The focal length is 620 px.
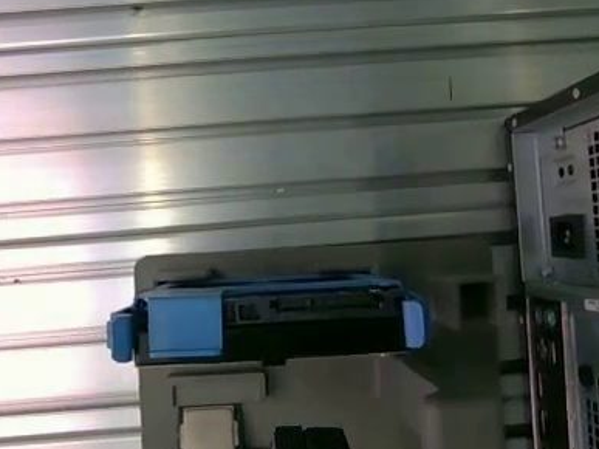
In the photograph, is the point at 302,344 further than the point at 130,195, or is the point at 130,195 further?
the point at 130,195

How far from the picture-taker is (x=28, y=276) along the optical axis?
36.9 cm

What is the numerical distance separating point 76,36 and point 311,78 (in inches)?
5.91

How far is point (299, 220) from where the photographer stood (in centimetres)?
38.2

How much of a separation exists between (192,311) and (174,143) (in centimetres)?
18.6

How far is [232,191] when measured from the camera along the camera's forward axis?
1.246ft

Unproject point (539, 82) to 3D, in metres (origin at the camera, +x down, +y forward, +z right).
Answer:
(-0.090, 0.397, 0.152)

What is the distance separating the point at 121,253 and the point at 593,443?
0.28 m

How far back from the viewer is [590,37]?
0.40 m

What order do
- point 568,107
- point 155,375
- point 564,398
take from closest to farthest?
point 568,107 → point 564,398 → point 155,375

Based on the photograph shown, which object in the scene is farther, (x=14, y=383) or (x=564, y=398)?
(x=14, y=383)

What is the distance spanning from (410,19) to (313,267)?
169mm

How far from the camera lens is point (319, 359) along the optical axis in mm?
370

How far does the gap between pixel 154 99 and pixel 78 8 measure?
0.08 m

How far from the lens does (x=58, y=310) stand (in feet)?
1.21

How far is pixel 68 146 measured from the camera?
1.225 feet

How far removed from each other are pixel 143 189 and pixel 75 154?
48 millimetres

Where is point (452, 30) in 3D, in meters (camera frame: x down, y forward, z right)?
(-0.123, 0.394, 0.097)

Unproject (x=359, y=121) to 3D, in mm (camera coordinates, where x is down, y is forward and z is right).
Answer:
(-65, 388, 37)

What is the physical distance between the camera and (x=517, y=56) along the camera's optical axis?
396 millimetres

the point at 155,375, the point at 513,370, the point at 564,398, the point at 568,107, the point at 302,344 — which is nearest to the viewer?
the point at 302,344

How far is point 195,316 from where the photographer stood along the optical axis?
21.6 centimetres

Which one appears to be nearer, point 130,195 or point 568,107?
point 568,107
